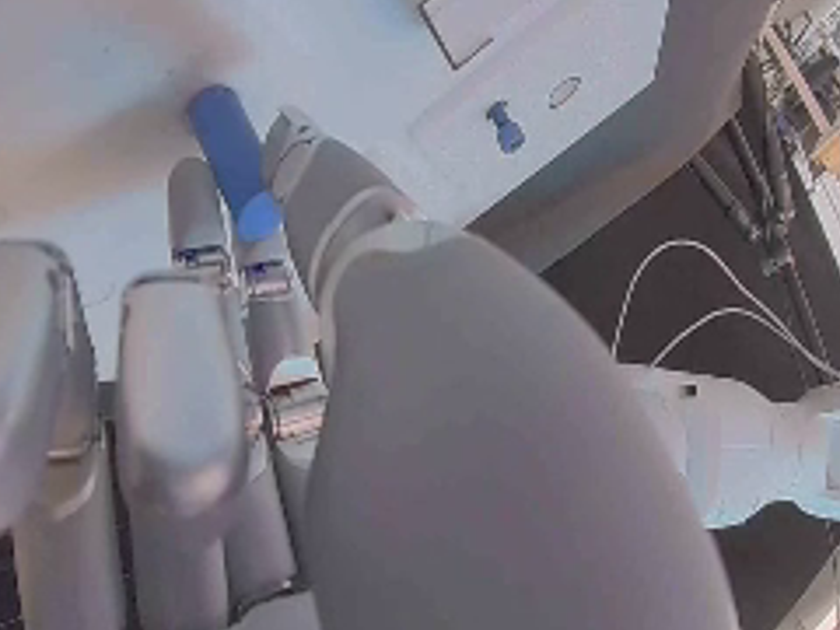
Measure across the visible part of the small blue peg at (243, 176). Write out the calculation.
Physical size ≈ 4.2 cm
Endpoints: (204, 87), (268, 231)
Size in pixels = √((268 − 204)² + (231 − 87)²) = 158 px
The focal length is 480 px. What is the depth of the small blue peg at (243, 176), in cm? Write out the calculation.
Distance from the camera = focal length × physical size ÷ size in pixels = 480 × 4.2 ÷ 158 = 12.8 cm
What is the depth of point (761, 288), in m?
0.629
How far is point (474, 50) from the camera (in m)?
0.161
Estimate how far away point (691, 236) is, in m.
0.674
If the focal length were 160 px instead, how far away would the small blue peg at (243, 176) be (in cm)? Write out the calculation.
Distance from the camera = focal length × physical size ÷ size in pixels = 160 × 4.2 ÷ 158 = 4.3 cm
